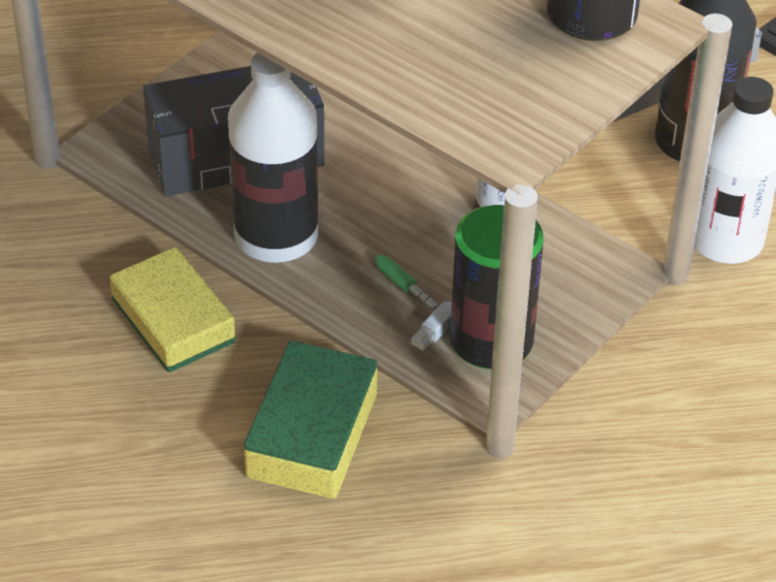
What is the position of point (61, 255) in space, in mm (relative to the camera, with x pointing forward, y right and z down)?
(1721, -267, -29)

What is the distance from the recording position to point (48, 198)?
1767 millimetres

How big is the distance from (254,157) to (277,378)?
0.177 meters

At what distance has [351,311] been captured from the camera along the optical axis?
1.675m

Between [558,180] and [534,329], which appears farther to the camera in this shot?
[558,180]

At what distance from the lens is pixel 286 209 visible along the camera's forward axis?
5.476ft

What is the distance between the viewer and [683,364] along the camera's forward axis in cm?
165.0

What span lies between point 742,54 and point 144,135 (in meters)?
0.512

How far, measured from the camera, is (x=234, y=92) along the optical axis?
1.746 m

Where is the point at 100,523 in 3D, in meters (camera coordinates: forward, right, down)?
(1.536, -0.210, 0.170)

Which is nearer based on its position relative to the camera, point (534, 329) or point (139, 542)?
point (139, 542)

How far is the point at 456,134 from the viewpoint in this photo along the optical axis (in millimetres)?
1438

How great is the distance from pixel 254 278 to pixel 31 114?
239 millimetres

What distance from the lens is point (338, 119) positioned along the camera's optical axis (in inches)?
72.05

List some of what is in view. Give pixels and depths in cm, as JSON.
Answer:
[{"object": "sponge", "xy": [173, 309], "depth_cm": 164.3}, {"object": "bottle", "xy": [274, 166], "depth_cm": 163.3}]

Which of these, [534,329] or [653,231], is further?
[653,231]

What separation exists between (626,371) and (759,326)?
0.121m

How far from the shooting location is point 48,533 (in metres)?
1.529
